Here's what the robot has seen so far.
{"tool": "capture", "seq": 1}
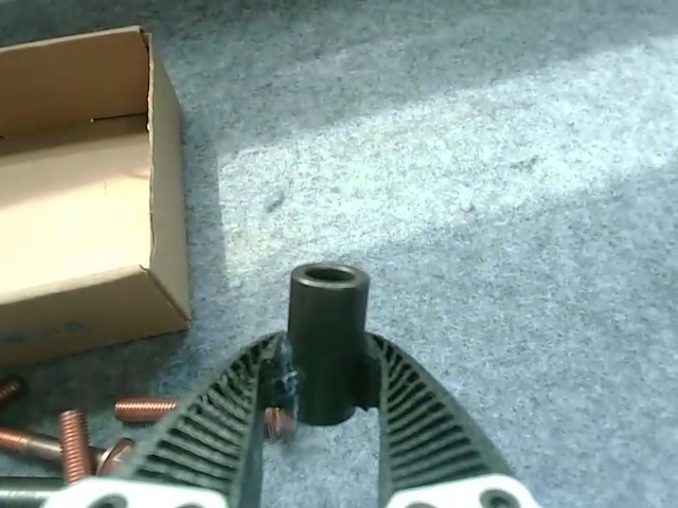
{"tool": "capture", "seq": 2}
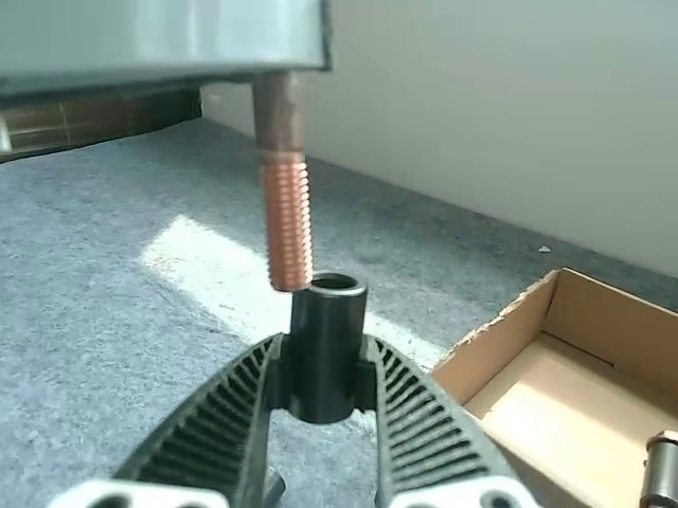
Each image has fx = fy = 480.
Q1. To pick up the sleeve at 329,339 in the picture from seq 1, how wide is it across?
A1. roughly 18 mm

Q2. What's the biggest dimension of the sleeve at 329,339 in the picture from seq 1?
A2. roughly 40 mm

